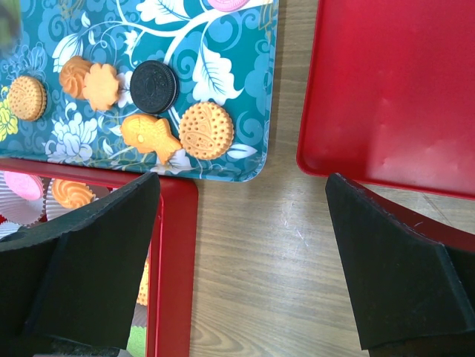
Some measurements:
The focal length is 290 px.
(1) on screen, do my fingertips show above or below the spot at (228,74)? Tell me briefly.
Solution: In the frame, the fingertips are below the spot at (228,74).
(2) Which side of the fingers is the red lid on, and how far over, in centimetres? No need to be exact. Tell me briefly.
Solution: My estimate is 11 centimeters right.
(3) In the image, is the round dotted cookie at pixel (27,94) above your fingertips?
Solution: Yes.
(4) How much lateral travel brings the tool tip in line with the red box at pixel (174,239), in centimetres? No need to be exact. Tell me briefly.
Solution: That's 5 centimeters left.
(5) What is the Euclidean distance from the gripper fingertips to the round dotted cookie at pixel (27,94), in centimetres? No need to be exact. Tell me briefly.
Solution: I estimate 30 centimeters.
